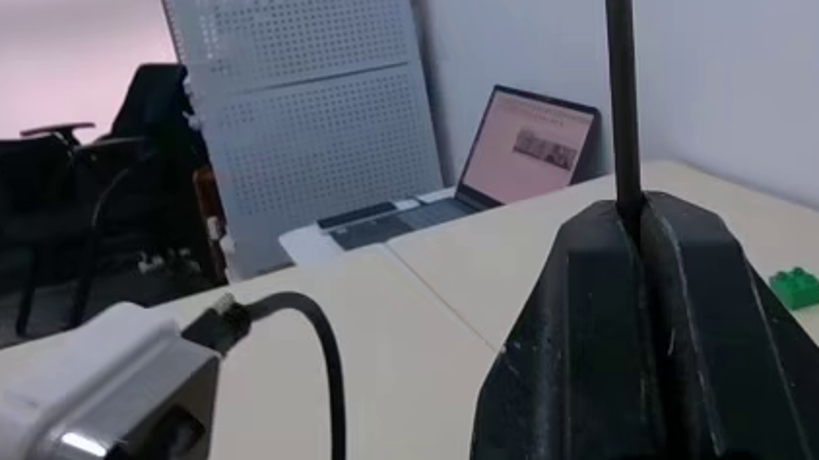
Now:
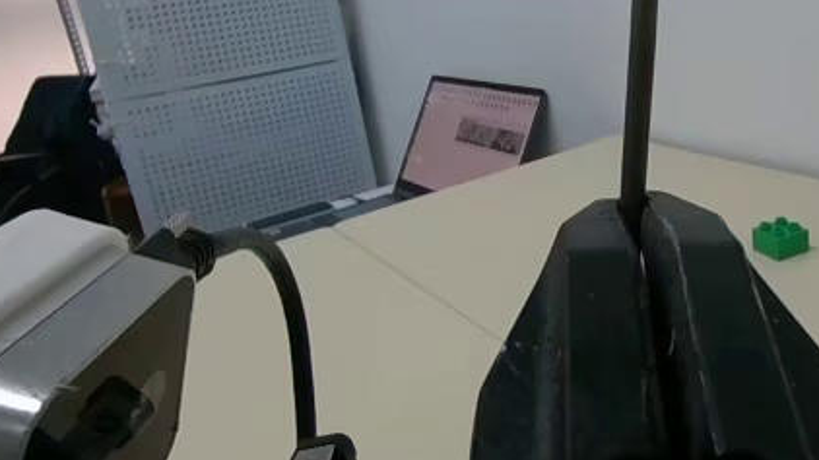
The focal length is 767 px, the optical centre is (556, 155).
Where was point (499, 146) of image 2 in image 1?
[553, 160]
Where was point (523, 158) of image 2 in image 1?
[573, 176]
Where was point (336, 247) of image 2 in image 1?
[388, 268]
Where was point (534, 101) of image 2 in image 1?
[587, 119]
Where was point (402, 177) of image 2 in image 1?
[463, 182]
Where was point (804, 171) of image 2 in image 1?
out of view
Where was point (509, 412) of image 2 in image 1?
on the gripper
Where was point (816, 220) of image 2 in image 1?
out of view
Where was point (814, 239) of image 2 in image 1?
out of view
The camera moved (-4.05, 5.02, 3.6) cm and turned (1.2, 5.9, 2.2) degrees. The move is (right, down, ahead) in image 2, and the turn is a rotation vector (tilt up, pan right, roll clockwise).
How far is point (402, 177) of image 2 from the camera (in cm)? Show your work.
Same point in image 1: (463, 182)
Lens distortion: small
With the camera's turn undone = (463, 182) rotated by (-1.2, -5.9, -2.2) degrees = (383, 204)
Parallax in y = 204 − 177 = 27 px
Pixels from centre = 204 − 155 = 49 px
Depth = (focal length × move down − pixels from centre × move ahead) / parallax = (767 × 5.02 − 49 × 3.6) / 27 = (3850.34 − 176.4) / 27 = 3673.94 / 27 = 136.1 cm
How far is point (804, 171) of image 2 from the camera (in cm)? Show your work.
Same point in image 1: out of view, so can't triangulate
Depth by eye ≈ 76.4 cm
